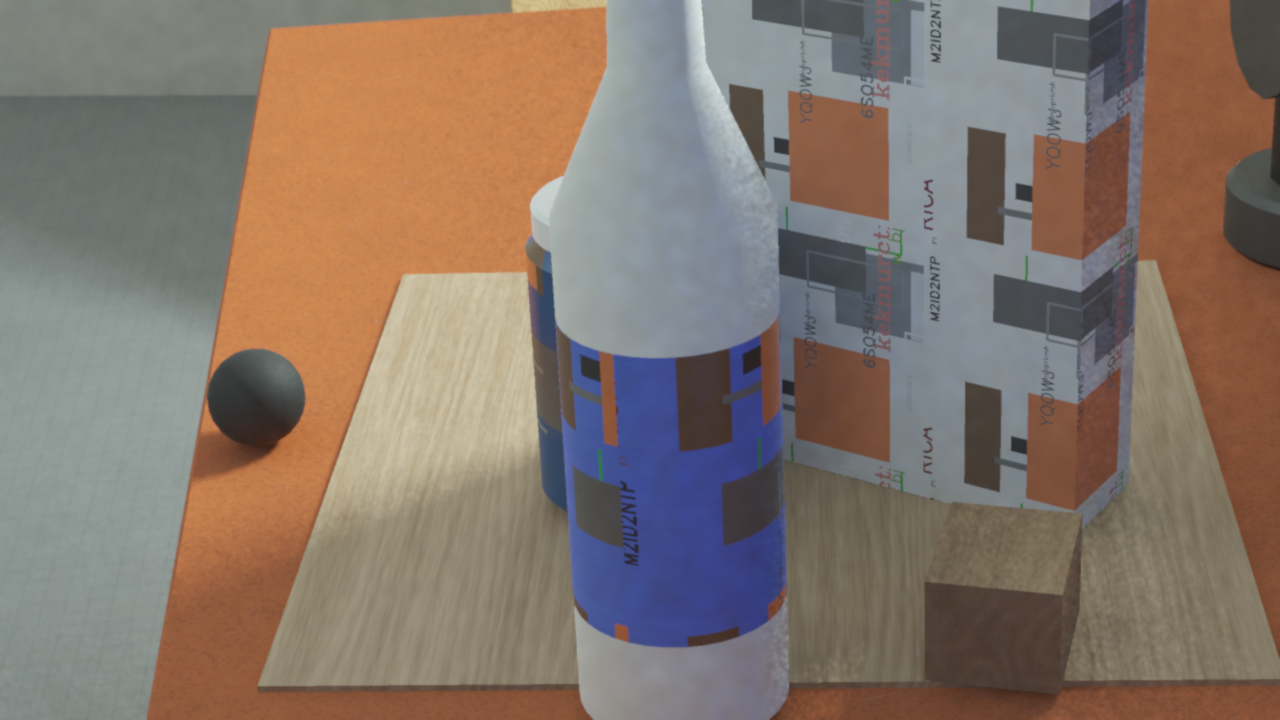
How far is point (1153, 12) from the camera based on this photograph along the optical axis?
1.624m

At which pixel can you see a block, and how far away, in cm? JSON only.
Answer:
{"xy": [1003, 597], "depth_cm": 90.8}

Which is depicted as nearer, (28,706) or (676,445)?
(676,445)

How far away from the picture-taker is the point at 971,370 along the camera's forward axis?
1.017 meters

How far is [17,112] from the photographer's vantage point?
145.57 inches

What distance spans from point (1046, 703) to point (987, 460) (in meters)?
0.138

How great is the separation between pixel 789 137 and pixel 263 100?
60.1 centimetres

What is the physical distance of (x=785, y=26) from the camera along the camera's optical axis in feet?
3.299

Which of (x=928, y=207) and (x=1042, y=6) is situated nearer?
(x=1042, y=6)

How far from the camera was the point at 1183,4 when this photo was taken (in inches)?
64.39

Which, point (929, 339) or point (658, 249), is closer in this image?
point (658, 249)

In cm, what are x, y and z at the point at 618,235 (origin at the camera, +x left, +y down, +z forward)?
(0.7, -4.0, 82.4)

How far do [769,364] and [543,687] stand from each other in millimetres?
164

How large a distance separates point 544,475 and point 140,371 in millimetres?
1898

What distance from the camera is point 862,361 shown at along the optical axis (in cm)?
104.7

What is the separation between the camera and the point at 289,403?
43.84 inches

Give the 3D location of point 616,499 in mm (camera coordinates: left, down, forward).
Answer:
(8, 47, 865)

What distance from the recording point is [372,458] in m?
1.110
